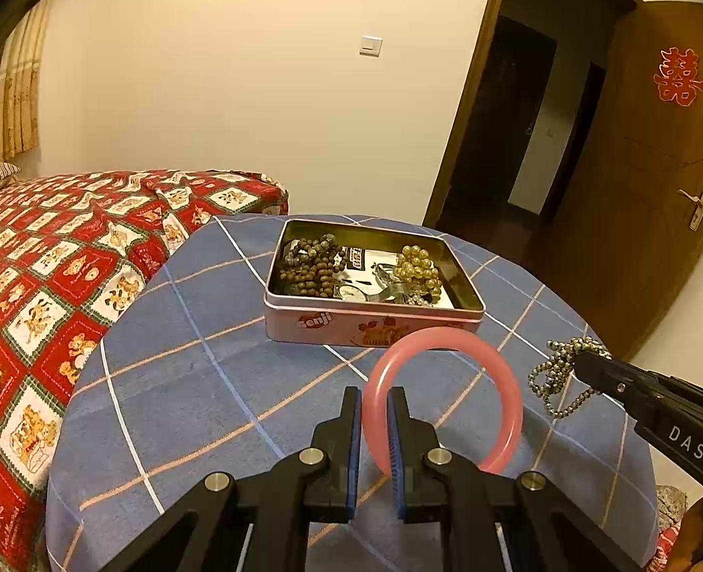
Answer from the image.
depth reading for the surface at x=126, y=359	19.7 centimeters.
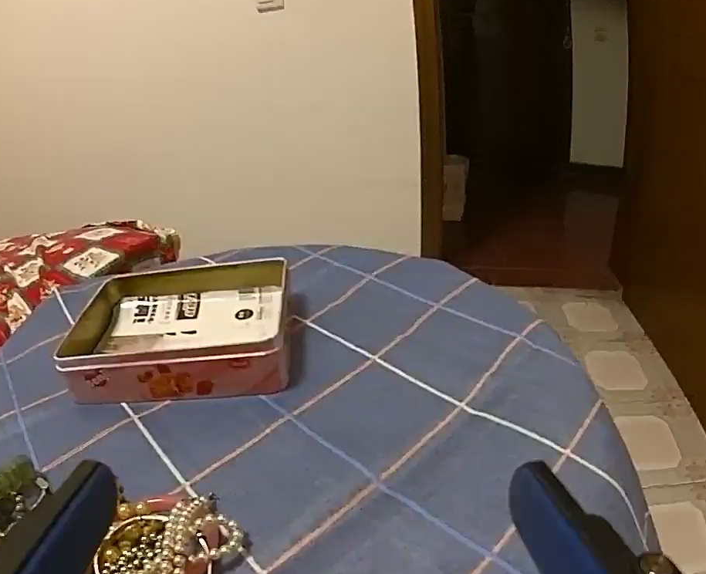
depth reading for the surface at x=549, y=117	281.7 centimeters.
